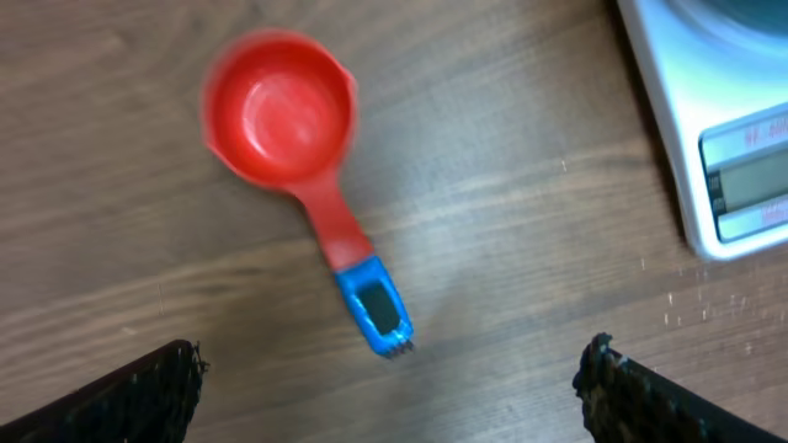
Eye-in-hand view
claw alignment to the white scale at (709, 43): 143 mm right, then 66 mm up
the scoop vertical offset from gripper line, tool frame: 47 mm up
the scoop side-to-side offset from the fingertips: 52 mm left
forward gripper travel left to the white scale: 126 mm
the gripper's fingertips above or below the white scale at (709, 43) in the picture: below
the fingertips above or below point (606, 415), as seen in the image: above
